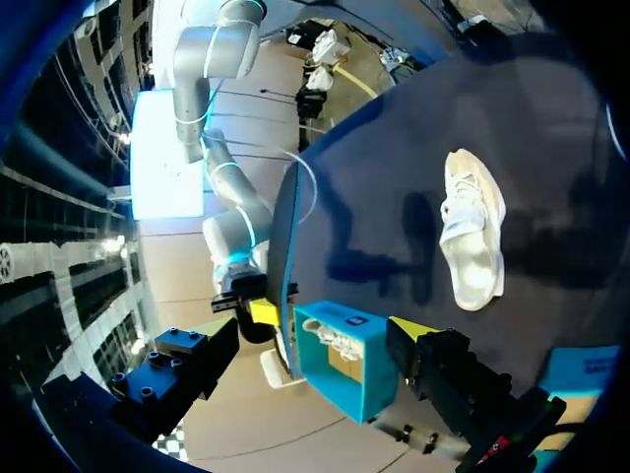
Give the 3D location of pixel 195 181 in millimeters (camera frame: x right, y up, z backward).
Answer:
(-927, 469, -1408)

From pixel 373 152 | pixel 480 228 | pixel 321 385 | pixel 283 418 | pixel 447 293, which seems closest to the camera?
pixel 480 228

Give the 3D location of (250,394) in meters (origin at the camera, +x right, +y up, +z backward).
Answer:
(-0.709, -1.738, -1.818)

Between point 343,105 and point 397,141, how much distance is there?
1684mm

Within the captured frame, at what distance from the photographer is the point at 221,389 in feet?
5.863

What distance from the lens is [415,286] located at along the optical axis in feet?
1.467

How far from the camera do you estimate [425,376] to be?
5.8 cm

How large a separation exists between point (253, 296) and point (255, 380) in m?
2.468

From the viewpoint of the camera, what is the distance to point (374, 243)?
1.850 ft

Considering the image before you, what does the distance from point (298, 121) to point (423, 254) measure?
237.3cm

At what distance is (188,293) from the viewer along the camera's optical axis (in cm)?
199.9

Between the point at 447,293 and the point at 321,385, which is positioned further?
the point at 321,385

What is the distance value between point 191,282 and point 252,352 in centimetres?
126.4

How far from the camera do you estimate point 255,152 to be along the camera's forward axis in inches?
80.57

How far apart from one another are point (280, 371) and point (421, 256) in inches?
80.43

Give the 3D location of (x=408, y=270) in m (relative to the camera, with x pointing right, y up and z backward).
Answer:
(0.232, -0.071, -0.468)

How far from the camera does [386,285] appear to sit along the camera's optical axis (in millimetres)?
531

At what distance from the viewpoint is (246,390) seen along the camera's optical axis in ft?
6.105

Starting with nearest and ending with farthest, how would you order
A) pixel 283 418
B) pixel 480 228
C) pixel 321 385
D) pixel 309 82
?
pixel 480 228 < pixel 321 385 < pixel 283 418 < pixel 309 82

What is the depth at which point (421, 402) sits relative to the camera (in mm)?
387

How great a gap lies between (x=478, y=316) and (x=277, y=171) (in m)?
2.245

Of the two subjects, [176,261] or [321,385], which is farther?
[176,261]

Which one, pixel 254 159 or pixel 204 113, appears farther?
pixel 254 159
